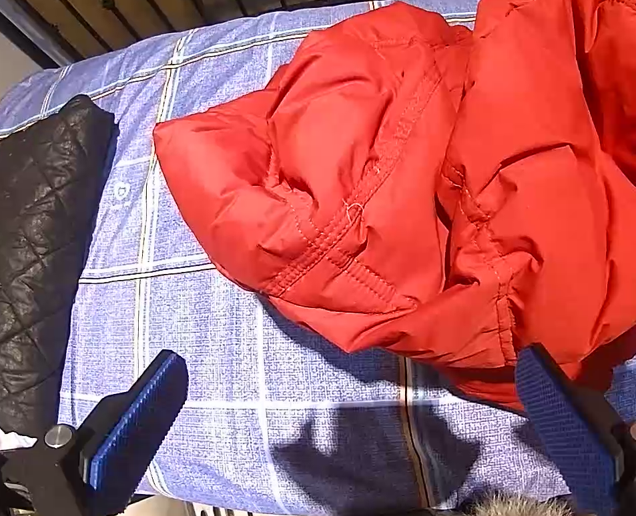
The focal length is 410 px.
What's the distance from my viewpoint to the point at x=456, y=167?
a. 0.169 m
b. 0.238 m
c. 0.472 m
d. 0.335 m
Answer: a. 0.169 m
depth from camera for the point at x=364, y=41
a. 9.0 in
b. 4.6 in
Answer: a. 9.0 in
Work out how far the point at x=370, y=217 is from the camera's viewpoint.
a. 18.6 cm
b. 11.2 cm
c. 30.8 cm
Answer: a. 18.6 cm
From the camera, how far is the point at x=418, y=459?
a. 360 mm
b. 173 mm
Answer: a. 360 mm
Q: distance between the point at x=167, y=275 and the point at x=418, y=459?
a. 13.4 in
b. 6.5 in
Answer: a. 13.4 in
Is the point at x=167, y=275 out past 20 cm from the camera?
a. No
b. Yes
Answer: b. Yes
